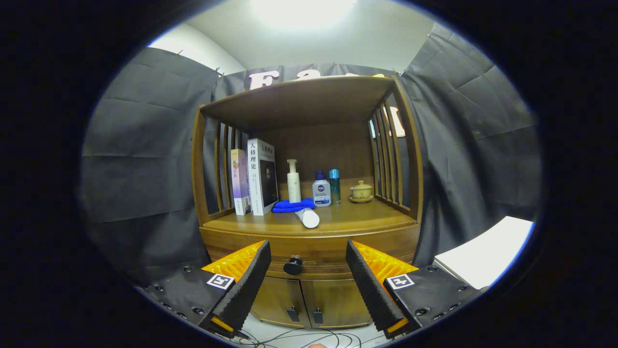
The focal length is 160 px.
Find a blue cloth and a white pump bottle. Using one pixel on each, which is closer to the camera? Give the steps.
Blue cloth: at (284, 207), depth ≈ 49.6 cm
White pump bottle: at (292, 175), depth ≈ 55.7 cm
Comparison: 49.6 < 55.7
Answer: blue cloth
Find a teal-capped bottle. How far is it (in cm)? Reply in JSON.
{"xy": [333, 173], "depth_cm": 54.5}
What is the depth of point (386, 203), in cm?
47.6
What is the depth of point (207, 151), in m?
0.86
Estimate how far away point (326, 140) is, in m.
0.65
